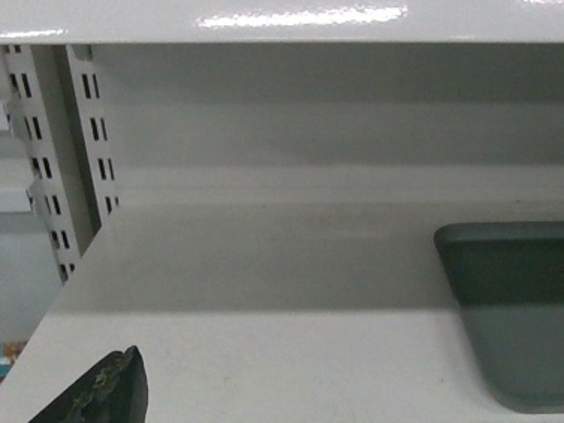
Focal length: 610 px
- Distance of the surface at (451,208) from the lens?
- 67.5cm.
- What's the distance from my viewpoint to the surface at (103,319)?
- 53.5cm.
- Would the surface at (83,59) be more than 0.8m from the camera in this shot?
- No.
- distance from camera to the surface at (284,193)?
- 69.9cm.
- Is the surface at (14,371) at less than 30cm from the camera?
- No.
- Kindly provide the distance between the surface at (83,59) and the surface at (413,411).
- 47.6cm.
